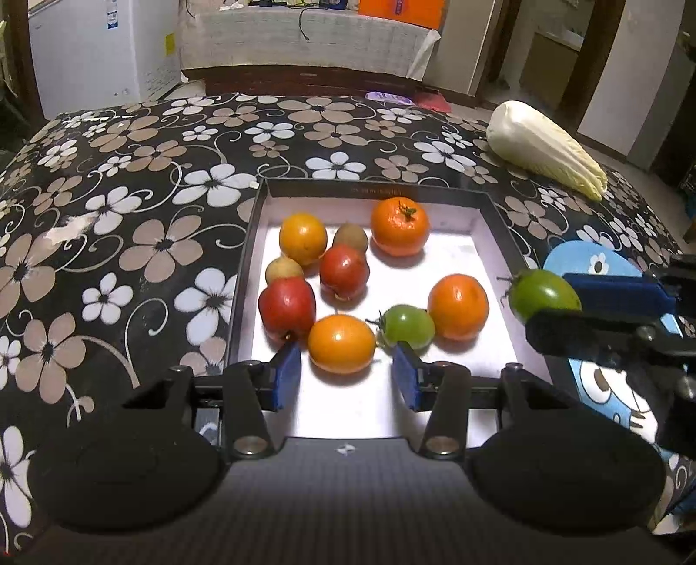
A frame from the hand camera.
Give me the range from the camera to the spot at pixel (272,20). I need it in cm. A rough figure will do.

around 120 centimeters

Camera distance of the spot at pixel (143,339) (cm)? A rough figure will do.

around 17 centimeters

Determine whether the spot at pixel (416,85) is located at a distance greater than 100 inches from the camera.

no

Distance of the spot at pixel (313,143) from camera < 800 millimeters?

yes

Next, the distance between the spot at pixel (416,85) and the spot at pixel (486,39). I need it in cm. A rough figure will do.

around 73 centimeters

